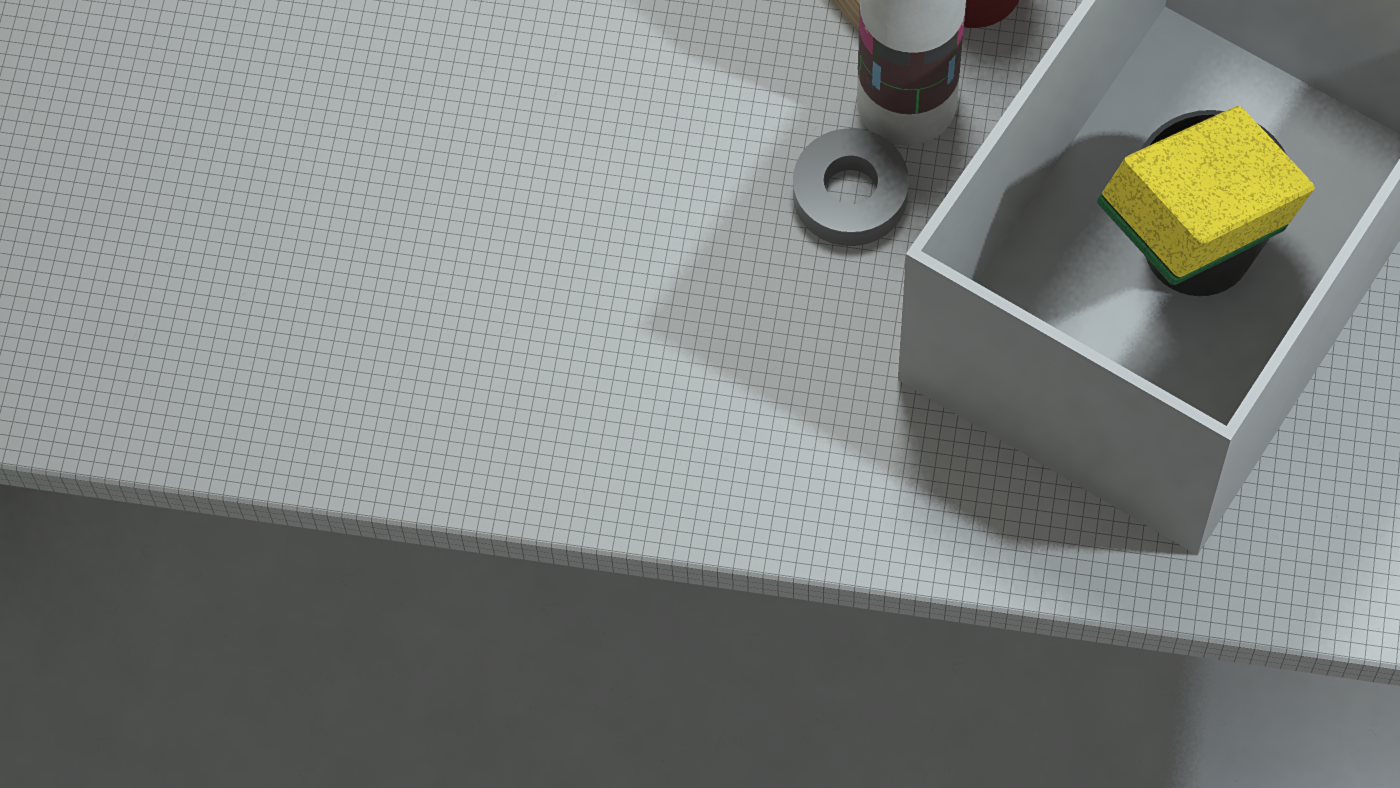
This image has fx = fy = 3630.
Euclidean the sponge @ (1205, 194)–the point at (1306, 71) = 22 cm
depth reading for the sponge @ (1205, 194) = 197 cm
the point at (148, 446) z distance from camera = 210 cm
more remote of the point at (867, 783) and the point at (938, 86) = the point at (867, 783)
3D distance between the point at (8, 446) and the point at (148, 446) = 8 cm
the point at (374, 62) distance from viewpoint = 219 cm
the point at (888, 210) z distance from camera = 212 cm
